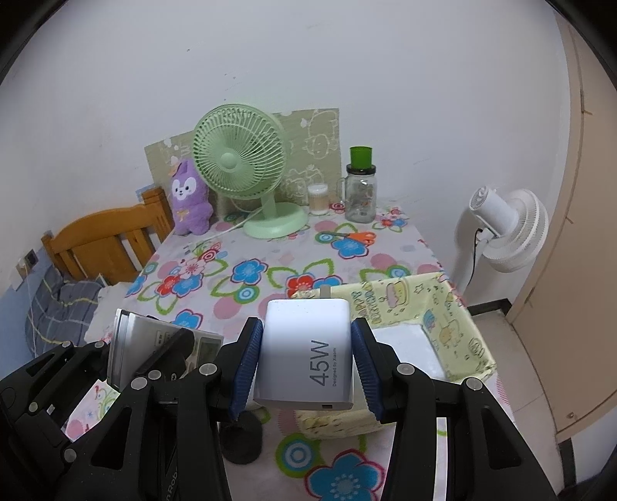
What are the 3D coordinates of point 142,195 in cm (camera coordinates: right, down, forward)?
(-52.8, -22.0, 60.7)

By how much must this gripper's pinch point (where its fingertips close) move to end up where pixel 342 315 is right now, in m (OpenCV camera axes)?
(0.017, -0.011, -0.013)

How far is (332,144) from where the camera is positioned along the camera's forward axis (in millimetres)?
592

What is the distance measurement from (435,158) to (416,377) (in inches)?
28.87

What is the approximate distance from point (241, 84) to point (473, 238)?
954 mm

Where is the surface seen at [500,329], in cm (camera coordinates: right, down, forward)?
(112.3, 37.7, 99.8)

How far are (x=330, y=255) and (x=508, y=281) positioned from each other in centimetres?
114.8

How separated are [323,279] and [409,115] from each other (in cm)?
52.3

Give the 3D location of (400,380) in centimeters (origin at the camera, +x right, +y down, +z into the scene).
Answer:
(3.3, 4.0, 7.1)

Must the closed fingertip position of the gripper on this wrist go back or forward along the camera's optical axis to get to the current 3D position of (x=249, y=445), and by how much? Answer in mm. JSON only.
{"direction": "forward", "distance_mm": 81}

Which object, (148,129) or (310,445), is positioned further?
(148,129)

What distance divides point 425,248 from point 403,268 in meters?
0.095

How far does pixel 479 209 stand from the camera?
539 millimetres

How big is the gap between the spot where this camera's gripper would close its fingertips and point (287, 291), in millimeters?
290

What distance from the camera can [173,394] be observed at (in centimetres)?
6.4

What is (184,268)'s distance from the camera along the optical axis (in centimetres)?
50.8

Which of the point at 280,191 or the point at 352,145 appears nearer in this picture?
the point at 352,145

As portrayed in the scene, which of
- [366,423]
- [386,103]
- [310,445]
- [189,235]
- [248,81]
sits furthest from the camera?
[189,235]

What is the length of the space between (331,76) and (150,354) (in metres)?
0.666

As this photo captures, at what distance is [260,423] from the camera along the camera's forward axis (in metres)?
0.236

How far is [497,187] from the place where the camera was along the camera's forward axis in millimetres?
629

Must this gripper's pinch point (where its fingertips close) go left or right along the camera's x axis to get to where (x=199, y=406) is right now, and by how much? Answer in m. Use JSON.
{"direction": "left", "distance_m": 0.034}

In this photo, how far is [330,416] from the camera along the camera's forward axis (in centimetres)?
15.9

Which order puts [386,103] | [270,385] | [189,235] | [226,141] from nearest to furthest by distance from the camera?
[270,385]
[226,141]
[386,103]
[189,235]

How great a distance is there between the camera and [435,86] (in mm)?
457

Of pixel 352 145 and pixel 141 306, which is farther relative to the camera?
pixel 352 145

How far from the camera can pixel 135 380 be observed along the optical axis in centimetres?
6.3
